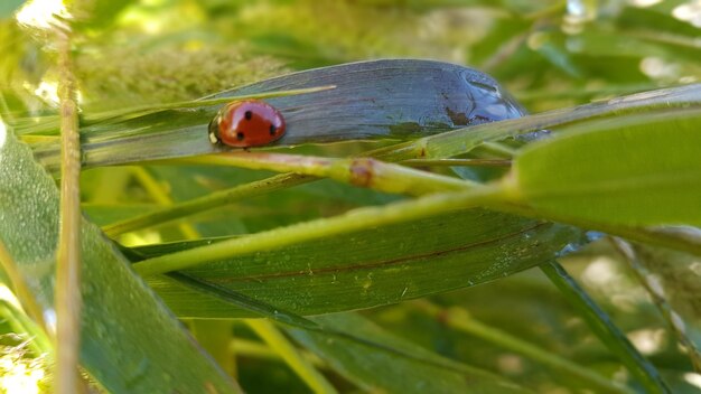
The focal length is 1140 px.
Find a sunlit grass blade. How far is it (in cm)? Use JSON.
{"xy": [362, 263], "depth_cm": 11.0}
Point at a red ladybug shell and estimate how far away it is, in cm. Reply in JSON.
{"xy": [246, 124], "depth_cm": 10.2}
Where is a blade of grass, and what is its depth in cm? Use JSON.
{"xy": [318, 230], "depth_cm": 9.3}
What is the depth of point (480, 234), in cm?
11.1
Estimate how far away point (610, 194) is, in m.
0.087
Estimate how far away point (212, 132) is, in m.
0.107
